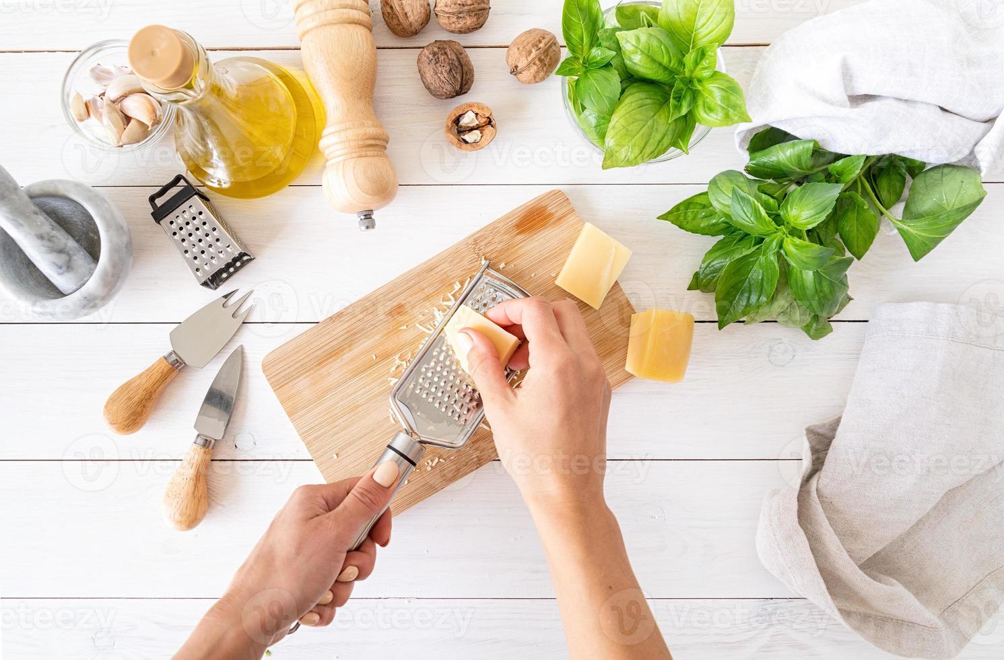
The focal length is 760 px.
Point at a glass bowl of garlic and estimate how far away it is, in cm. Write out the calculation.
Pixel: (112, 100)
Endpoints: (77, 57), (149, 145)
Span in the image = √((149 − 77)² + (145 − 57)²) = 114 px
Real span ≈ 8.2 cm
Distance from the camera = focal length × real span / span in the image = 760 × 8.2 / 114 = 54.7 cm
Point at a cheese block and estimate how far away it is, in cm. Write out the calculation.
Pixel: (592, 267)
Endpoints: (578, 298), (605, 234)
Span in the image = √((605 − 578)² + (298 − 234)²) = 69 px
Real span ≈ 5.1 cm
Distance from the camera = focal length × real span / span in the image = 760 × 5.1 / 69 = 56.2 cm
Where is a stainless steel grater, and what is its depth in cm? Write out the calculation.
Pixel: (441, 388)
Endpoints: (357, 547), (495, 271)
Span in the image = √((495 − 357)² + (547 − 271)²) = 309 px
Real span ≈ 21.6 cm
Distance from the camera = focal length × real span / span in the image = 760 × 21.6 / 309 = 53.1 cm
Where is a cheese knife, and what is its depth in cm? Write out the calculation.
Pixel: (200, 452)
Endpoints: (176, 529), (240, 345)
Span in the image = √((240 − 176)² + (529 − 345)²) = 195 px
Real span ≈ 14.7 cm
Distance from the camera = focal length × real span / span in the image = 760 × 14.7 / 195 = 57.3 cm
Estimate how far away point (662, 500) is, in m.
0.601
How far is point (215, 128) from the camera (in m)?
0.527
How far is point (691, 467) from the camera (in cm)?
59.9
